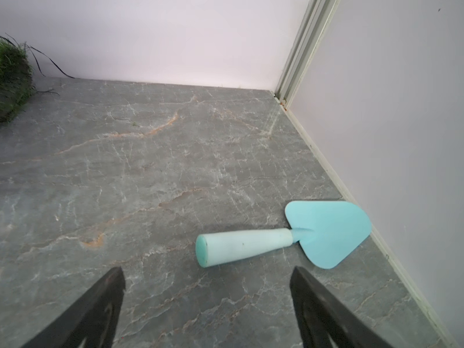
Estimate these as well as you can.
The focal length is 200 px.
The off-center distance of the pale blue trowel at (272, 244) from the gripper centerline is 6.5 cm to the right.
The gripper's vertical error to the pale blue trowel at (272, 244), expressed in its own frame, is 6.1 cm down.
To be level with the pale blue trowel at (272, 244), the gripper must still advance 8.1 cm.
